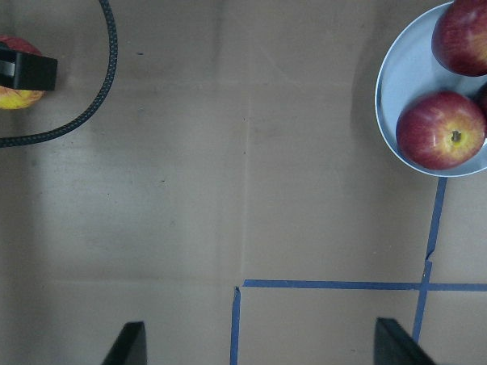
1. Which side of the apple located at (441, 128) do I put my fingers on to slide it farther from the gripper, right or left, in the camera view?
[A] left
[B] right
[A]
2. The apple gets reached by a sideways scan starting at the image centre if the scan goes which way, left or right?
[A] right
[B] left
[A]
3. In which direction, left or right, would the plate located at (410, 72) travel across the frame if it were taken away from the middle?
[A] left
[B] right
[B]
